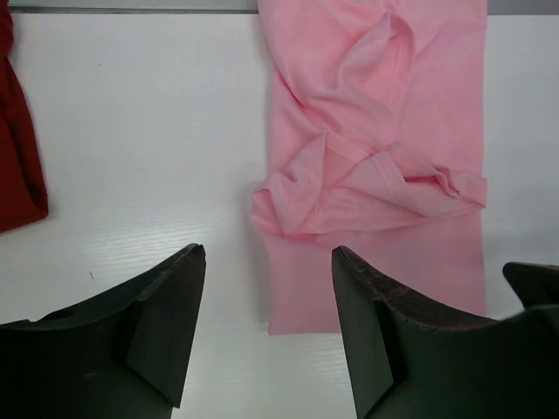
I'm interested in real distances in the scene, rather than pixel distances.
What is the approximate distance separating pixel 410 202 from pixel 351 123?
8.9 centimetres

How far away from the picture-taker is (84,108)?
12.14 inches

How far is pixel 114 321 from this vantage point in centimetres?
7.3

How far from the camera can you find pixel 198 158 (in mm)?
319

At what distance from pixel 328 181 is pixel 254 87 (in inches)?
4.62

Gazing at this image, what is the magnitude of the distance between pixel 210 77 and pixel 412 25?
21.9 centimetres

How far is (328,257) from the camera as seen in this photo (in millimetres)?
322

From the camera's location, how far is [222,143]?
323mm

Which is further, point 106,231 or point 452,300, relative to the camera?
point 452,300

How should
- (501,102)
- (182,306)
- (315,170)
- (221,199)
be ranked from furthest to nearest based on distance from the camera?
1. (501,102)
2. (221,199)
3. (315,170)
4. (182,306)

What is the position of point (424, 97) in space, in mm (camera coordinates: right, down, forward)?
(148, -122, 353)

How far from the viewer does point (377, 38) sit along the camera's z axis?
0.321 meters

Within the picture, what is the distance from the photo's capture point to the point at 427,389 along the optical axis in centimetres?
6.2

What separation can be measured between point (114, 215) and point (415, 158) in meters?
0.275

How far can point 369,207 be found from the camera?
0.304 metres

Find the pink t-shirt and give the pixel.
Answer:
(384, 148)

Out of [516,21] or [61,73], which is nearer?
[61,73]

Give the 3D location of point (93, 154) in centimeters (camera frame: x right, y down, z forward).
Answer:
(-17.1, -5.4, 30.6)
